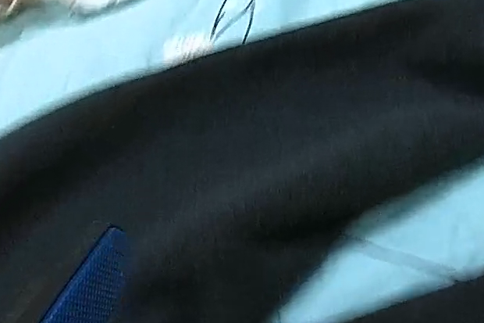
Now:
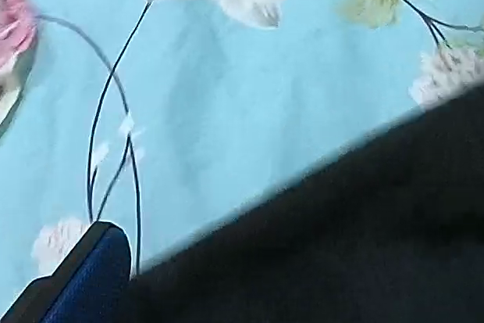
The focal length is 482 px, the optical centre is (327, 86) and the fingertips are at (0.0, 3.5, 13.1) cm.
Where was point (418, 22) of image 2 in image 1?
out of view
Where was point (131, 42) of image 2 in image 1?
out of view
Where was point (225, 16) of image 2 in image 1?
out of view
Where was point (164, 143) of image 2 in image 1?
[275, 5]
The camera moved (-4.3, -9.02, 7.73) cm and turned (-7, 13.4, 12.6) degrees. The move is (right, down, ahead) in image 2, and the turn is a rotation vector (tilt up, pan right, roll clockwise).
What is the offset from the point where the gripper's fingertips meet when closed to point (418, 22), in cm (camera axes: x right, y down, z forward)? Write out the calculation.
Same point in image 1: out of view, so can't triangulate
Depth ≈ 23.0 cm
Right of the camera ≈ 4.5 cm
Down from the camera ≈ -3.1 cm
From the fingertips = (right, down, depth) - fingertips = (4.5, -3.1, 23.0) - (0.0, 3.5, 13.1) = (4.5, -6.6, 9.9) cm
Between the fingers? no
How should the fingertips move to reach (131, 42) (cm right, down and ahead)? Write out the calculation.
Same point in image 1: out of view, so can't triangulate
Depth ≈ 21.4 cm
Right of the camera ≈ -9.3 cm
Down from the camera ≈ -2.1 cm
From the fingertips = (right, down, depth) - fingertips = (-9.3, -2.1, 21.4) - (0.0, 3.5, 13.1) = (-9.3, -5.6, 8.3) cm
Between the fingers? no
